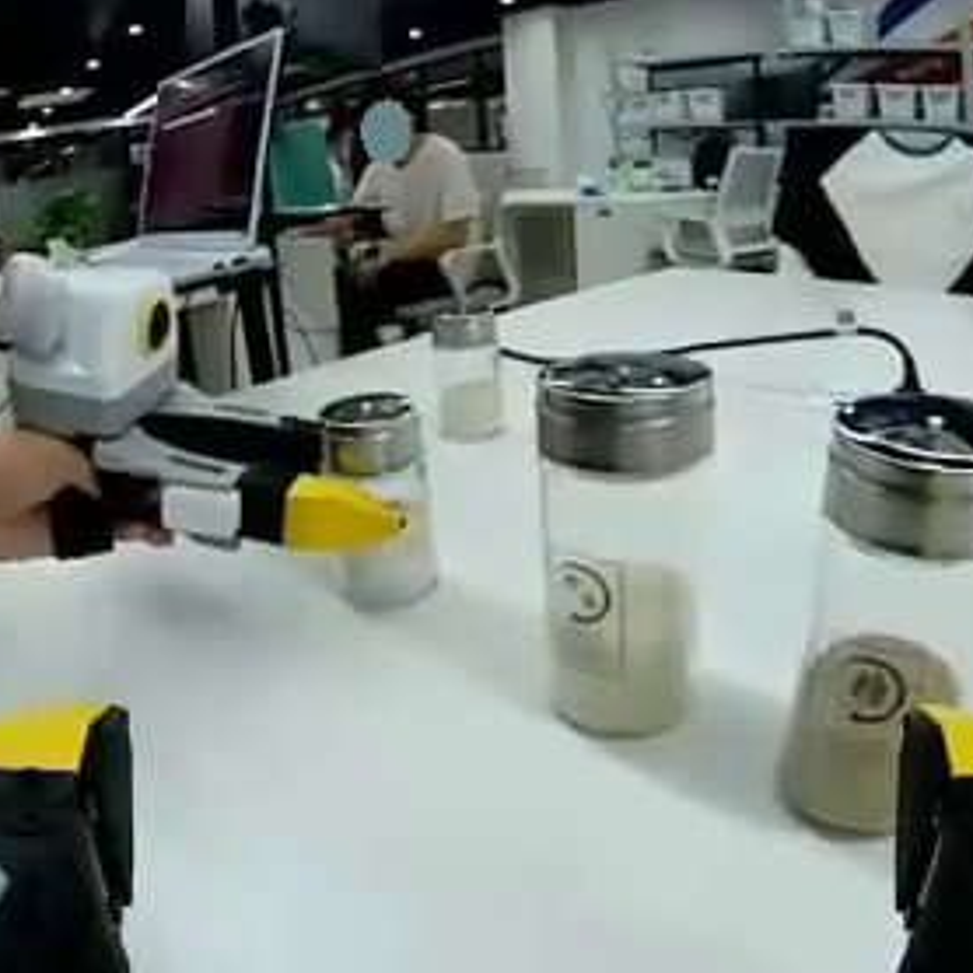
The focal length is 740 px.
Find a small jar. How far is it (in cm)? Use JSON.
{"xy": [628, 421], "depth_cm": 19.8}
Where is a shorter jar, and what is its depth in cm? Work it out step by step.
Position in the image: (463, 337)
Edge pixels: (462, 309), (472, 438)
Size in pixels = √((472 - 462)² + (438 - 309)²) = 129 px
Physical size ≈ 8.8 cm
Distance = focal length × physical size / size in pixels = 740 × 8.8 / 129 = 50.5 cm
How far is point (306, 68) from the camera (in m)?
1.91
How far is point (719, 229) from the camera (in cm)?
315.4
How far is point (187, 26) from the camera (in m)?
1.84
